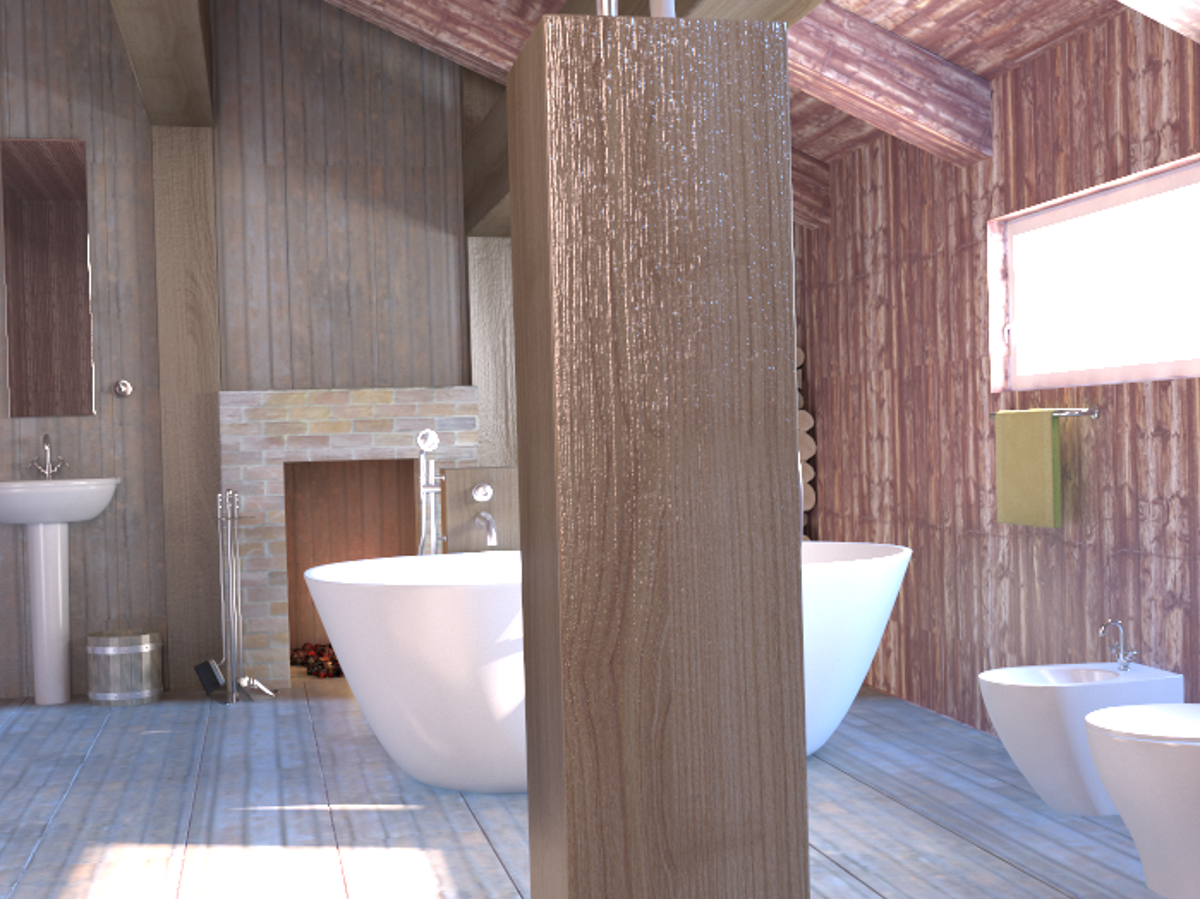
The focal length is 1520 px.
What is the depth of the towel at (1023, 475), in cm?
474.5
